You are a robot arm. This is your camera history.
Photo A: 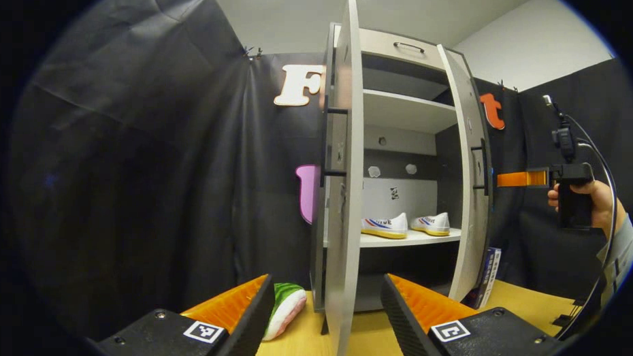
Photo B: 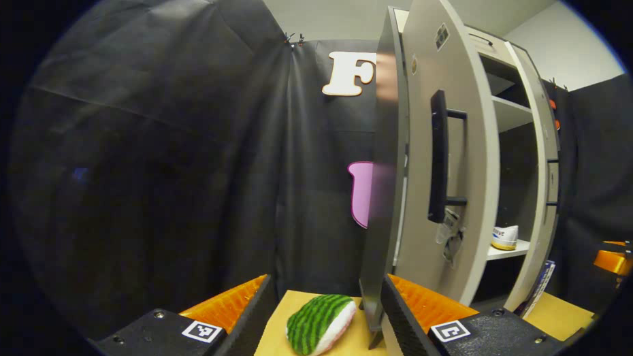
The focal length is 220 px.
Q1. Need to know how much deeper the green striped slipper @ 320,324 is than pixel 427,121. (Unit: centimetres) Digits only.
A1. 10.7

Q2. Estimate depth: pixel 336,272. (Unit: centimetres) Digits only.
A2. 86.7

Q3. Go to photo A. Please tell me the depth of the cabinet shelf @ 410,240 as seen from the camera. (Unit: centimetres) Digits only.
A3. 48.8

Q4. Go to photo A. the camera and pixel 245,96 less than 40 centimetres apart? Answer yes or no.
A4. No

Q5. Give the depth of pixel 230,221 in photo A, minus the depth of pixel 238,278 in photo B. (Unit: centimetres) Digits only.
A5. 24.5

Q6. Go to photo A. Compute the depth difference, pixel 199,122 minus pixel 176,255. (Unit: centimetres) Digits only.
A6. 12.1

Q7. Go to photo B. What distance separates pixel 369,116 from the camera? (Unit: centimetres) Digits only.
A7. 87.5

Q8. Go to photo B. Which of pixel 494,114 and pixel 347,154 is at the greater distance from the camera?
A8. pixel 347,154

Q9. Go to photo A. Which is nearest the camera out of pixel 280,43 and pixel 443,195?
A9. pixel 443,195

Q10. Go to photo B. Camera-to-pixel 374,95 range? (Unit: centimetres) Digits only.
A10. 87.4

